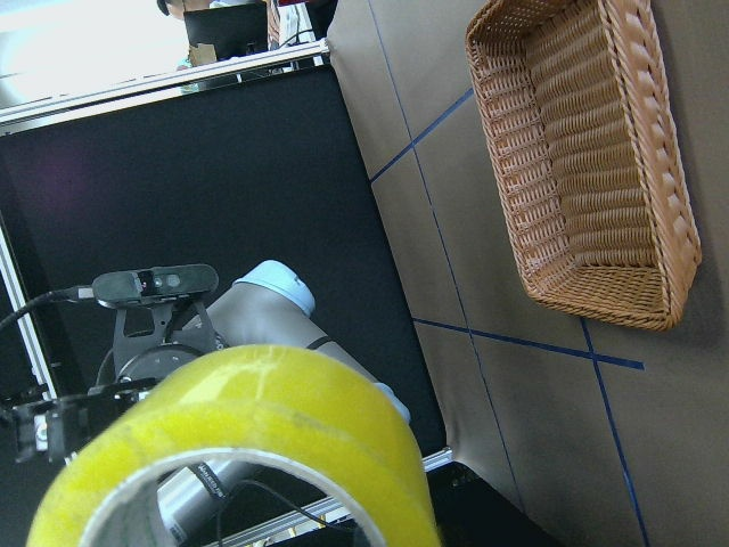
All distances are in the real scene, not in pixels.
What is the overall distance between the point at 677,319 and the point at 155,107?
1338 mm

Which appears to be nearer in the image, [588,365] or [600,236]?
[600,236]

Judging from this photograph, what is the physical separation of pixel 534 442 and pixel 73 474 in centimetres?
96.7

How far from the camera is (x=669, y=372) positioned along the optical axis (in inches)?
22.29

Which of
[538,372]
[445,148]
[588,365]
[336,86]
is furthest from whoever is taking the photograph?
[336,86]

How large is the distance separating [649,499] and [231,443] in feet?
2.404

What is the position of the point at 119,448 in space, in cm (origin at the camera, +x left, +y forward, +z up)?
(4.7, 10.0, -3.4)

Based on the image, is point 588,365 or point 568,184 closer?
point 568,184

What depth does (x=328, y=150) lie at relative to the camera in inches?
58.28

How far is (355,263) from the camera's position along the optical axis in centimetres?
149.7

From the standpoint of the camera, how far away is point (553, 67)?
58.2 cm

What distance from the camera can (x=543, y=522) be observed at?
102.4cm

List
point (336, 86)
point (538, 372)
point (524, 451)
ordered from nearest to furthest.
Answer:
1. point (538, 372)
2. point (524, 451)
3. point (336, 86)

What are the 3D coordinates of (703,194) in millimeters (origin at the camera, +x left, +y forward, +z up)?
(-293, 456, 67)

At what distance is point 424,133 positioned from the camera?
3.293 ft

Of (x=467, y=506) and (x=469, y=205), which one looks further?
(x=467, y=506)

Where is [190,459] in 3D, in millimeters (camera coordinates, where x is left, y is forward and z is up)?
(34, 103, -37)

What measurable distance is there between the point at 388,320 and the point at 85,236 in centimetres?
84.0

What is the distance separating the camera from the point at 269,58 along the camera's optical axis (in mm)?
1425

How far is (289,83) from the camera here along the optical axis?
145.9 cm

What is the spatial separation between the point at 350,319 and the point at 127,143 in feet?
2.493

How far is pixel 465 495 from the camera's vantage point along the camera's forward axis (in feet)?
4.181

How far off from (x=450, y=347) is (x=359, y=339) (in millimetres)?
337
